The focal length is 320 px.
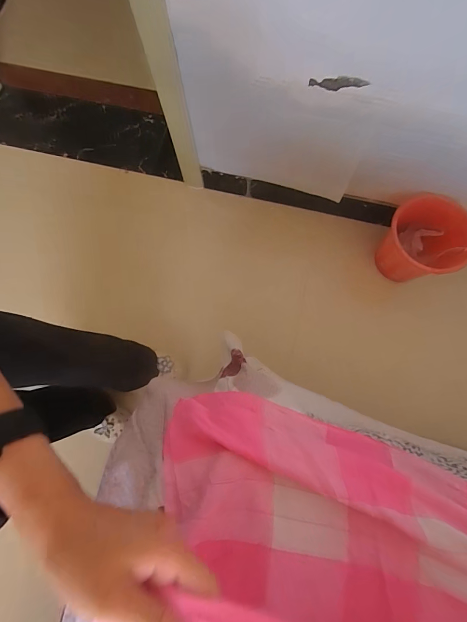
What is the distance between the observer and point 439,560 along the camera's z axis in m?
0.477

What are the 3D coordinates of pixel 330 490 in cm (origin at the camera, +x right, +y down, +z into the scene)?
(14.0, 25.5, 47.6)

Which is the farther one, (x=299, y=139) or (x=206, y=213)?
(x=206, y=213)

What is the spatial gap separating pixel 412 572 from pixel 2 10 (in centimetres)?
259.6

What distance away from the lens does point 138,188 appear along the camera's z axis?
1281mm

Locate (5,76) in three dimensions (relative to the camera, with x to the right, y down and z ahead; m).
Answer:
(-1.030, -1.062, 1.409)

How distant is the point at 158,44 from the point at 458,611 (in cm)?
125.7

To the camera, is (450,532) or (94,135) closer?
(450,532)

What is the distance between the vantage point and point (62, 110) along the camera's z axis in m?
1.309

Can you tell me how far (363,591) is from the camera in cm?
47.0

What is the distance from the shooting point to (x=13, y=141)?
128.7 centimetres

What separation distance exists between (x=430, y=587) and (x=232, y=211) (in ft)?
3.712

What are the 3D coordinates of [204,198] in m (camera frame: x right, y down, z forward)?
(-0.114, -0.447, 1.248)

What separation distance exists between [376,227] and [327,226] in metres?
0.173

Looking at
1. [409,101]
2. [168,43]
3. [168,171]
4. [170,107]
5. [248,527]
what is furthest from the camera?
[168,171]

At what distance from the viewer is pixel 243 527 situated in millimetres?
470

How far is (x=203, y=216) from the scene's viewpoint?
4.209ft

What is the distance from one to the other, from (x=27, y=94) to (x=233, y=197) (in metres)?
1.030

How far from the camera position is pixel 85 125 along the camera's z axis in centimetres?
130.9

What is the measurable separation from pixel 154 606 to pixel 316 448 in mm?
364

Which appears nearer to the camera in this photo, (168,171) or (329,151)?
(329,151)

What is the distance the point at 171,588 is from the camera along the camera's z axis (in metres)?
0.206

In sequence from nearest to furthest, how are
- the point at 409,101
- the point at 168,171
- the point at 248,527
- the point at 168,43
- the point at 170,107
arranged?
1. the point at 248,527
2. the point at 409,101
3. the point at 168,43
4. the point at 170,107
5. the point at 168,171
